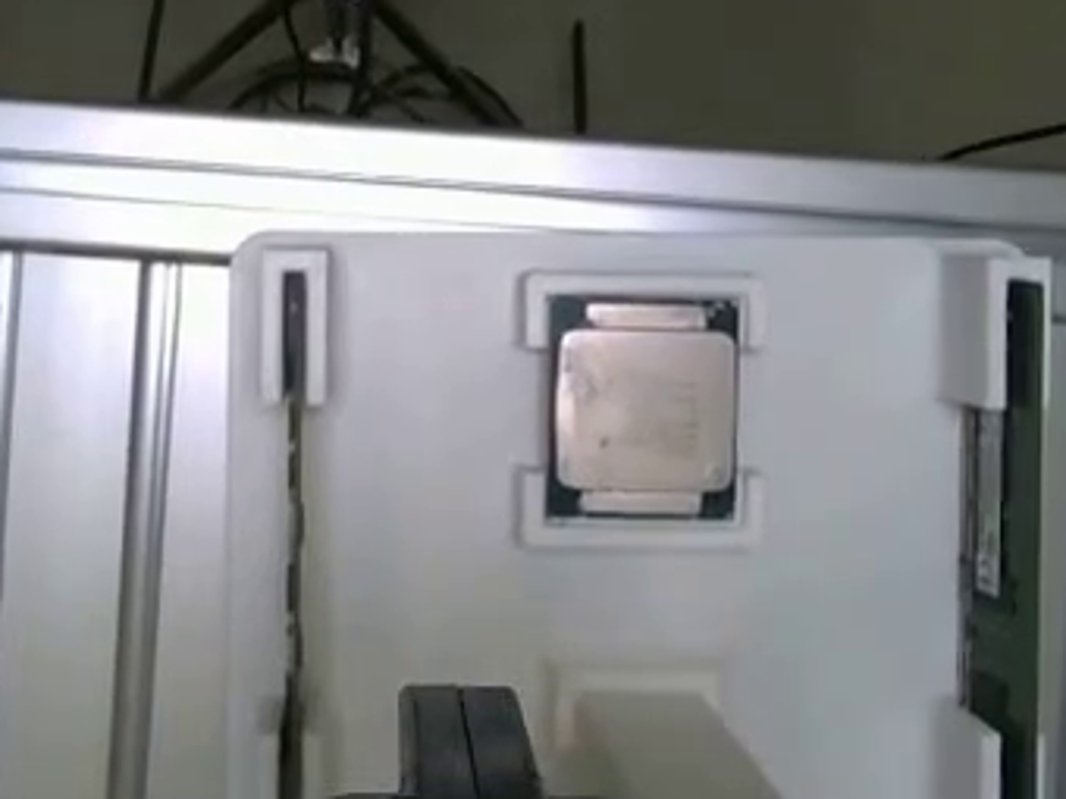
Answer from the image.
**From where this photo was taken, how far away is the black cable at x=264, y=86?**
I'd say 106.4 cm.

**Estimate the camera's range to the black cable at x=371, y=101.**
Roughly 111.1 cm.

